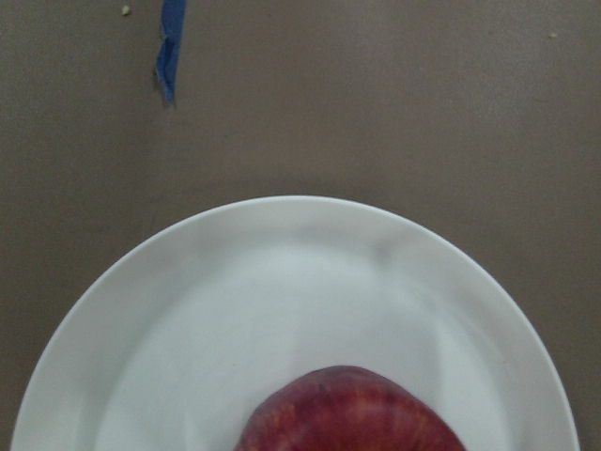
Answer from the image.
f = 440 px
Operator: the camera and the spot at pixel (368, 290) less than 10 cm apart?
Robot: nope
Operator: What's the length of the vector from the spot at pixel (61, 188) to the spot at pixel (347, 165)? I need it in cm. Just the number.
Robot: 11.4
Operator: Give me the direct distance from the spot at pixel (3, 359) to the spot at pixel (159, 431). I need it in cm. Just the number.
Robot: 6.6
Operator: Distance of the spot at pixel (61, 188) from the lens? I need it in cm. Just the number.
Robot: 17.3
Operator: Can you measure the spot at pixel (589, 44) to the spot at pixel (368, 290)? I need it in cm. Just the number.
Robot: 14.2
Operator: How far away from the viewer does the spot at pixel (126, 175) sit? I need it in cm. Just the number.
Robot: 17.4
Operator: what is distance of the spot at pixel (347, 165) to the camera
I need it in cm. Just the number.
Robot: 17.5
